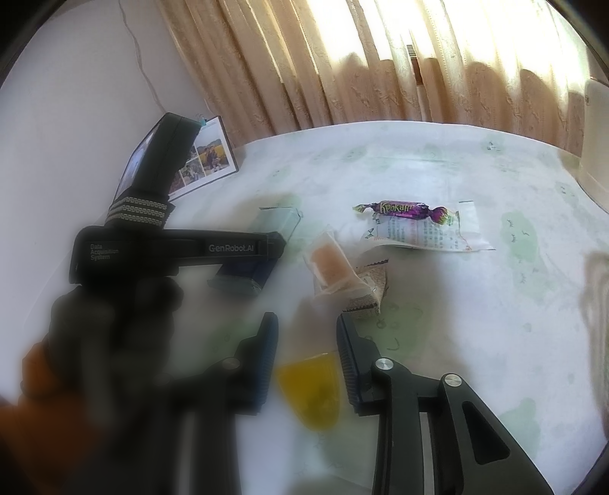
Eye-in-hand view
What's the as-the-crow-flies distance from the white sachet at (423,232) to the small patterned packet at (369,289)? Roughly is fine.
~7 centimeters.

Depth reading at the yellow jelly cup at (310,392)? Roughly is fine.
~11 centimeters.

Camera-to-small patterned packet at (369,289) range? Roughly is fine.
~15 centimeters.

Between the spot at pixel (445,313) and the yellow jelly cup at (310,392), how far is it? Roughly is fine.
~10 centimeters.

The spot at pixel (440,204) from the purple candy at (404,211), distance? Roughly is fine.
~8 centimeters.

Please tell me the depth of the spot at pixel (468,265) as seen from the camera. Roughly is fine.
~15 centimeters.

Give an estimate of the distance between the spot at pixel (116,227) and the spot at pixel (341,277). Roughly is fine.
~14 centimeters.

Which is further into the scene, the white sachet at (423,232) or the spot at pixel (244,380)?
The white sachet at (423,232).

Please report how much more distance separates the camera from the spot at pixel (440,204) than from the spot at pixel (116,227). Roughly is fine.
~12 centimeters.

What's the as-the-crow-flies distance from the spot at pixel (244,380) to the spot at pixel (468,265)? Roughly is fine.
~17 centimeters.

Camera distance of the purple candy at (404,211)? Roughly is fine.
~17 centimeters.

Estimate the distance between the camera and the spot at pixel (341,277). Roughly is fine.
~16 centimeters.

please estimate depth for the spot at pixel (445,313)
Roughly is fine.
~13 centimeters.

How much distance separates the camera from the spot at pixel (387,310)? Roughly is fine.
~15 centimeters.

